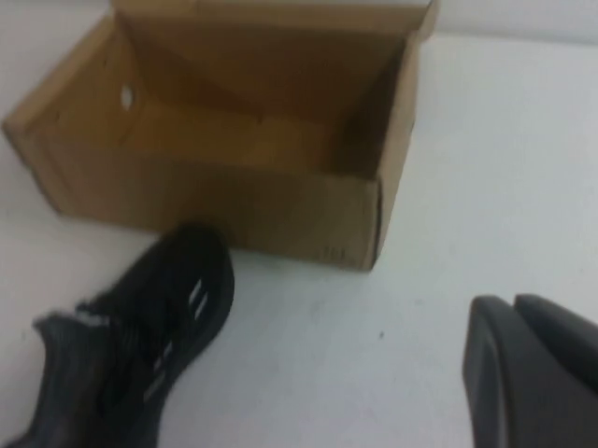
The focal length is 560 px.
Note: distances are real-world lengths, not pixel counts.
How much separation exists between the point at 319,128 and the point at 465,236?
21.0cm

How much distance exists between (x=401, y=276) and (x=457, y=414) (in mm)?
127

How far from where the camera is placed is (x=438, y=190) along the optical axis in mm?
560

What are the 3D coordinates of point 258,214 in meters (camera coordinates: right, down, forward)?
(-0.027, -0.013, 0.466)

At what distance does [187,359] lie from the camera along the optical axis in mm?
418

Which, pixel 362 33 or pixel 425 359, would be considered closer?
pixel 425 359

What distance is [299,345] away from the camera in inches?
18.00

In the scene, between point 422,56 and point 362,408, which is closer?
point 362,408

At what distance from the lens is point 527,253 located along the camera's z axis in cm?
50.3

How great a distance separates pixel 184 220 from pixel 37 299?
5.80 inches

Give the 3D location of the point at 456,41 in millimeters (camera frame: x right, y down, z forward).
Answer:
(214, -245, 735)

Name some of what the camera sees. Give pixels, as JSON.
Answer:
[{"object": "shoe", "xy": [141, 346]}]

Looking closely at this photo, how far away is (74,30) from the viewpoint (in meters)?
0.838

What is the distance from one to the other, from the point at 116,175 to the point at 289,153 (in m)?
0.200

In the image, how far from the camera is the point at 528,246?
0.507 metres

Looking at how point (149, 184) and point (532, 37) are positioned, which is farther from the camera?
point (532, 37)

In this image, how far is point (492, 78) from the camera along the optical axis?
67.3 centimetres

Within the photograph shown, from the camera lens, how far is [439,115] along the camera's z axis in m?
0.637
